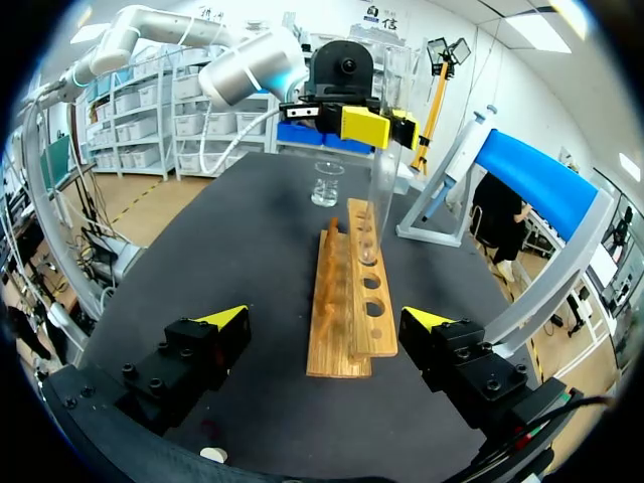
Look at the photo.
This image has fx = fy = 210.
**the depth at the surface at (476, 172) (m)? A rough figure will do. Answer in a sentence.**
It's 0.32 m away.

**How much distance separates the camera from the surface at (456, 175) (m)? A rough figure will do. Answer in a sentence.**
The camera is 0.27 m from the surface at (456, 175).

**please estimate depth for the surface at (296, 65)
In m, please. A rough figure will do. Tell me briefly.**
0.27 m from the camera.

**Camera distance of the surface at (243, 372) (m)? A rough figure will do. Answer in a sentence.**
It's about 0.18 m away.

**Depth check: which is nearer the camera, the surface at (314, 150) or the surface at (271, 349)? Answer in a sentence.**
I'd say the surface at (271, 349).

